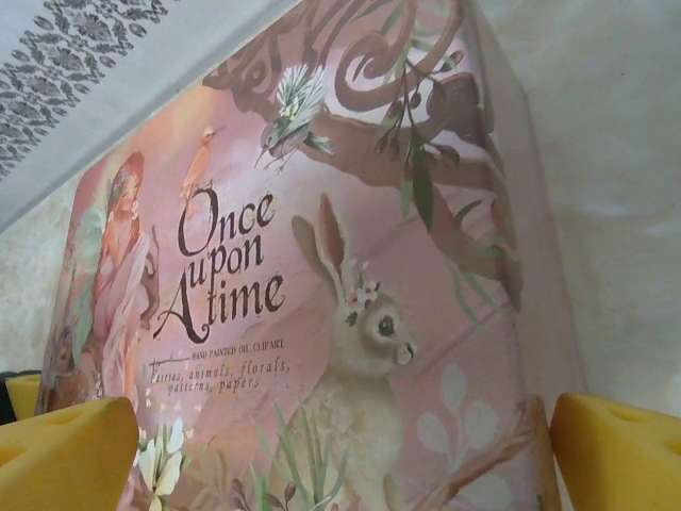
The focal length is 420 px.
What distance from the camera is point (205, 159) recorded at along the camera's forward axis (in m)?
0.160

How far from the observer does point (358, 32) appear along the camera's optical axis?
0.121 metres

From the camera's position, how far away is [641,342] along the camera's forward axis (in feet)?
0.443

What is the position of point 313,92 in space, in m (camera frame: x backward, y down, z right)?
(-0.127, -0.051, -0.008)

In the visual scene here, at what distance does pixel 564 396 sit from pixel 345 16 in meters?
0.120

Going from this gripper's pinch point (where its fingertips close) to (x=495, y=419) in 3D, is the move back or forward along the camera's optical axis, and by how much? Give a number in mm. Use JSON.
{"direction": "back", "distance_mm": 17}

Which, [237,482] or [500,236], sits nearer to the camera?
[500,236]

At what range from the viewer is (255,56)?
0.154m

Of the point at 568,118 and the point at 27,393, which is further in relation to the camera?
the point at 27,393

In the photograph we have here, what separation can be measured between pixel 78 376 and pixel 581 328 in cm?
21.4

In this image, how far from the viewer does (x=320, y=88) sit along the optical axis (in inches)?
4.95

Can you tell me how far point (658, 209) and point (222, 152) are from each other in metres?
0.153

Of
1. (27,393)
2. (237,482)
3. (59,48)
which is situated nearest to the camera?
(237,482)

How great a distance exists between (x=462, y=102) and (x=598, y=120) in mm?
97

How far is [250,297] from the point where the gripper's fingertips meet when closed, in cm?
4.9

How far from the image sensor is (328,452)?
97mm

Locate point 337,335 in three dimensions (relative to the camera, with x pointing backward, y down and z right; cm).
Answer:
(-10.2, 1.9, -0.1)

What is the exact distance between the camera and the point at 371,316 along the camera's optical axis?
0.320 ft

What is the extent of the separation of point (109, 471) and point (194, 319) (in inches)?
2.42

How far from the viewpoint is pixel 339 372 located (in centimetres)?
10.0

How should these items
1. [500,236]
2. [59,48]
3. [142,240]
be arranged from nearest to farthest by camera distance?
1. [500,236]
2. [142,240]
3. [59,48]

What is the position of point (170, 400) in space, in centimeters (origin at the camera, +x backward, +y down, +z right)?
(-14.1, 4.8, -5.8)

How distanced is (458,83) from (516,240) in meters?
0.038

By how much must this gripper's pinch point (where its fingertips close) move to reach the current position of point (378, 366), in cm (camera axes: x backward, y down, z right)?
(0.0, -1.1, 0.8)

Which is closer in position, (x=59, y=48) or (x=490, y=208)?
(x=490, y=208)

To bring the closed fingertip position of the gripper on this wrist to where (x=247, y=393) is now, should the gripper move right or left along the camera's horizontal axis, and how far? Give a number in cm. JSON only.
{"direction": "left", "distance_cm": 2.7}

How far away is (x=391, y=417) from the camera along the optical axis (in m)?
0.089
